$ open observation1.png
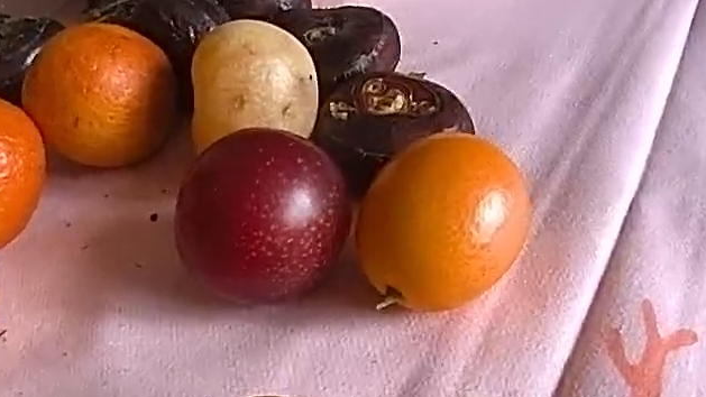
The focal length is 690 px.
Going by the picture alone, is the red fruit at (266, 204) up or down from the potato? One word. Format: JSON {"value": "down"}
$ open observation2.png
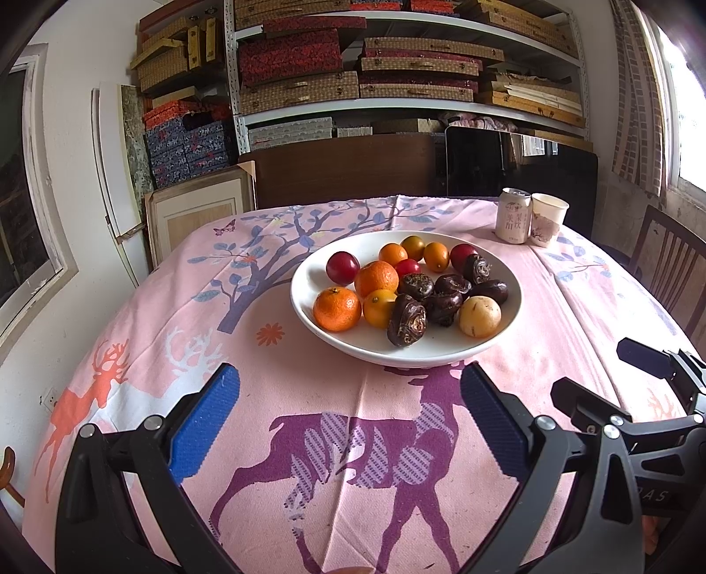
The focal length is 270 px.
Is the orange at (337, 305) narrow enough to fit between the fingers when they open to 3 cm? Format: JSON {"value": false}
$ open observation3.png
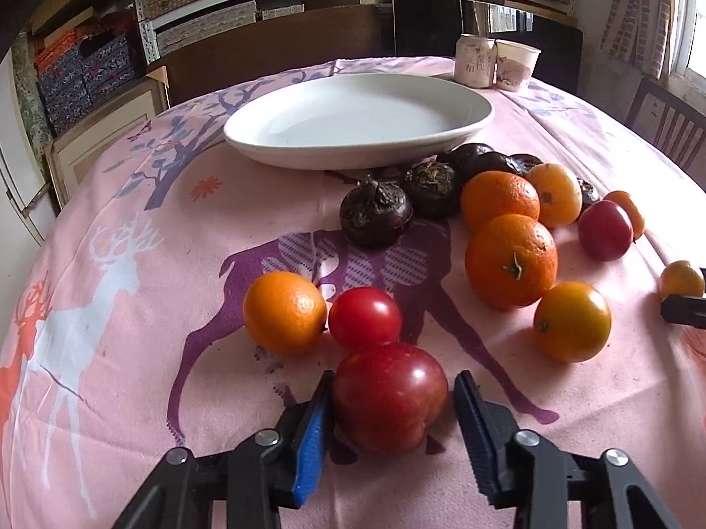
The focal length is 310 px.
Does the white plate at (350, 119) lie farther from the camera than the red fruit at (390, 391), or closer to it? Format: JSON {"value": "farther"}
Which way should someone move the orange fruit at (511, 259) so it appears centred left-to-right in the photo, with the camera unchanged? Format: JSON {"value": "left"}
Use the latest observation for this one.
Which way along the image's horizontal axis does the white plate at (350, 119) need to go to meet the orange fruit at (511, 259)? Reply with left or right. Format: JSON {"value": "right"}
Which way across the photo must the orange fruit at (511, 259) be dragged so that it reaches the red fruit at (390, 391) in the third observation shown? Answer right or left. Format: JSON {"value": "left"}
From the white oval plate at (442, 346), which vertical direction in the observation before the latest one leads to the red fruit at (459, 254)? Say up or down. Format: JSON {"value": "up"}
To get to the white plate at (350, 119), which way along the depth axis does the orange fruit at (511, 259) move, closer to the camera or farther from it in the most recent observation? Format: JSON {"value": "farther"}
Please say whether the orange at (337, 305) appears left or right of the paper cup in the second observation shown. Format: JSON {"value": "left"}
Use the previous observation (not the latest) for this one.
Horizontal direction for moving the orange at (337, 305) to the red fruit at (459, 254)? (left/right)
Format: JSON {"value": "right"}
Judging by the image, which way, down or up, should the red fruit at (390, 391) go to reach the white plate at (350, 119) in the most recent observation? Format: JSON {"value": "up"}
